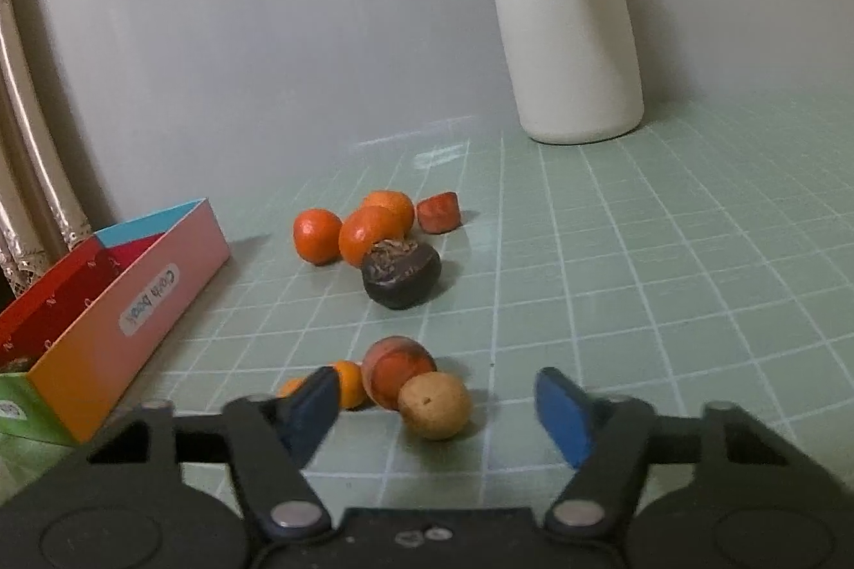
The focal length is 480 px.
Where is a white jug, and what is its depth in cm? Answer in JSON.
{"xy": [564, 16], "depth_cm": 36.0}
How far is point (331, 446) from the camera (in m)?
0.183
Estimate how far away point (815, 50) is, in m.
0.422
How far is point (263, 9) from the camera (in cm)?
52.4
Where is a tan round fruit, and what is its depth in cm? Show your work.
Pixel: (435, 403)
Endpoints: (403, 421), (467, 389)
Apparent size = sqrt((467 - 403)^2 + (421 - 389)^2) = 72 px
Physical size: about 2.6 cm
Distance = focal length * physical size / apparent size = 480 * 2.6 / 72 = 17.3 cm
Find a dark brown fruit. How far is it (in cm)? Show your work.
Pixel: (399, 271)
Endpoints: (362, 271), (438, 278)
Apparent size = sqrt((438 - 362)^2 + (278 - 271)^2) = 76 px
Physical size: about 4.2 cm
Distance = focal length * physical size / apparent size = 480 * 4.2 / 76 = 26.5 cm
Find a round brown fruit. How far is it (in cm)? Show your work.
Pixel: (395, 359)
Endpoints: (367, 393), (417, 343)
Apparent size = sqrt((417 - 367)^2 + (393 - 343)^2) = 71 px
Physical size: about 2.8 cm
Distance = focal length * physical size / apparent size = 480 * 2.8 / 71 = 18.9 cm
